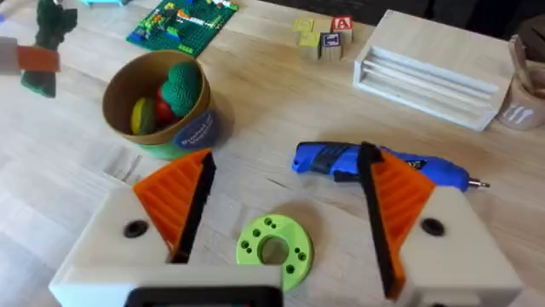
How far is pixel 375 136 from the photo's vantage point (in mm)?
458

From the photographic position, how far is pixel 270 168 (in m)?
0.455

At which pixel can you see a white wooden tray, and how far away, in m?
(434, 69), 0.441 m

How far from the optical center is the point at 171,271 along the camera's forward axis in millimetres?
98

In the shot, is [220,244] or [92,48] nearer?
[220,244]

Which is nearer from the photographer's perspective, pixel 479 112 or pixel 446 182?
pixel 446 182

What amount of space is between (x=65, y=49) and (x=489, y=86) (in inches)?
31.26

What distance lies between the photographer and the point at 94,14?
723 millimetres

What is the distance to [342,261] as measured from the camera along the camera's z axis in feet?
1.245

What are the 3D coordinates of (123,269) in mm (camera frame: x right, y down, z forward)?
(-49, 39, 99)

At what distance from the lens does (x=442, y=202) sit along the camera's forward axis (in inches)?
4.99

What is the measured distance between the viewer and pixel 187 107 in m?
0.419

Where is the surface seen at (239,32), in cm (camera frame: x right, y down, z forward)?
(-7.2, -23.0, 61.7)

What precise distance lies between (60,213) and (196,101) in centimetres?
27.2

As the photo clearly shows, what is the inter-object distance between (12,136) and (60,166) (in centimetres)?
13.9

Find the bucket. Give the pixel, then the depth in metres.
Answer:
(184, 136), 0.409 metres

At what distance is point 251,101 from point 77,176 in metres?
0.303

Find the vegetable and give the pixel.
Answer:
[51,20]

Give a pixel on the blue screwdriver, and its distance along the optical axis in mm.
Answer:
[347, 159], 398 mm

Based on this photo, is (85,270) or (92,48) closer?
(85,270)

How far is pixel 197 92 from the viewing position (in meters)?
0.419
